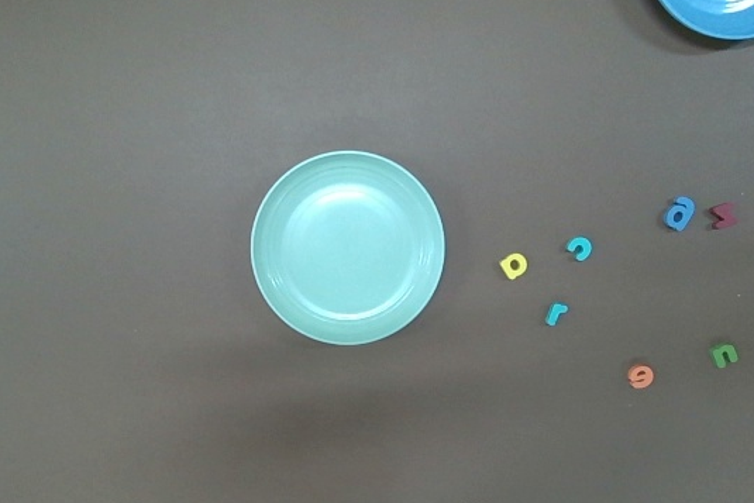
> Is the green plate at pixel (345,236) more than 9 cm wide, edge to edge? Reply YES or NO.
YES
